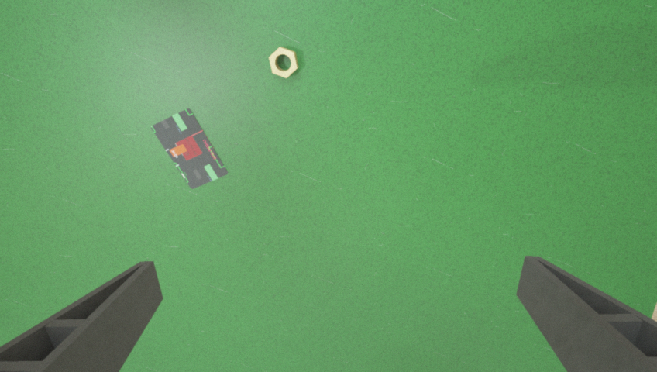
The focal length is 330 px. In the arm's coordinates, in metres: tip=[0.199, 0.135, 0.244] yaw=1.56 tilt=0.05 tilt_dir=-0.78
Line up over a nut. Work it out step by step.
Nut: pixel (276, 66)
Where the gripper would land: (342, 101)
Error right in the image: about -0.067 m
Error up in the image: about 0.038 m
Image right, in the arm's axes = (cos(yaw), sin(yaw)) = (cos(1.56), sin(1.56)) = (0.011, 1.000)
Image up, in the arm's axes = (-sin(yaw), cos(yaw)) = (-1.000, 0.011)
Move = error right * image right + error up * image up = -0.067 * (0.011, 1.000) + 0.038 * (-1.000, 0.011) = (-0.039, -0.067) m
Goal = tip + move = (0.199, 0.135) + (-0.039, -0.067) = (0.160, 0.068) m
Distance to move = sqrt((-0.039)^2 + (-0.067)^2) = 0.078 m
Lined up before moving (within 0.02 m)? 0.078 >= 0.02, so no
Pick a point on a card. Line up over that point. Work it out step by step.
Card: pixel (190, 149)
Where the gripper would land: (342, 101)
Error right in the image: about -0.178 m
Error up in the image: about -0.052 m
Image right, in the arm's axes = (cos(yaw), sin(yaw)) = (cos(1.56), sin(1.56)) = (0.011, 1.000)
Image up, in the arm's axes = (-sin(yaw), cos(yaw)) = (-1.000, 0.011)
Move = error right * image right + error up * image up = -0.178 * (0.011, 1.000) + (-0.052) * (-1.000, 0.011) = (0.050, -0.179) m
Goal = tip + move = (0.199, 0.135) + (0.050, -0.179) = (0.249, -0.044) m
Distance to move = sqrt(0.050^2 + (-0.179)^2) = 0.186 m
Lined up before moving (within 0.02 m)? 0.186 >= 0.02, so no
